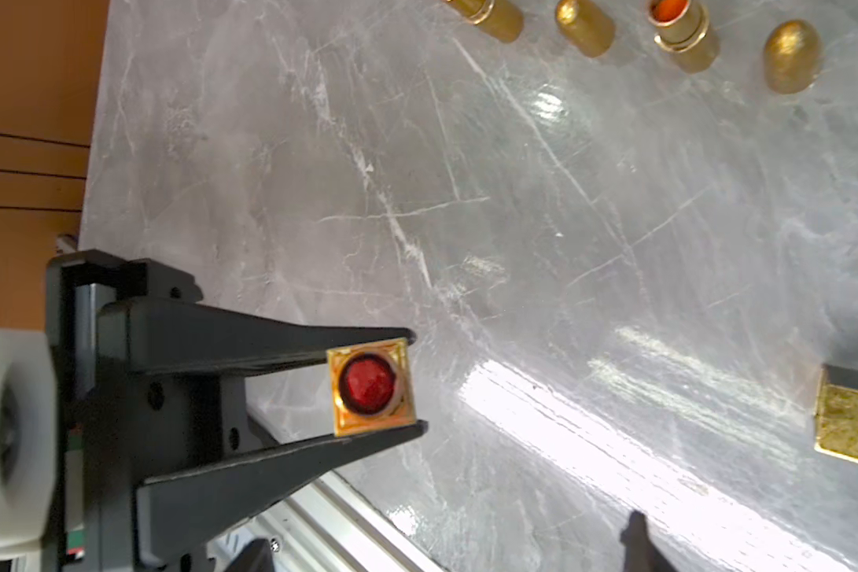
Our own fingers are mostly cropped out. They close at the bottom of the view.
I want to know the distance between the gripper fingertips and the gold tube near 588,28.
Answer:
approx. 8.6 inches
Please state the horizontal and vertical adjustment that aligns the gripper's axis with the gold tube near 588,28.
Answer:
right 2.4 inches, then up 2.8 inches
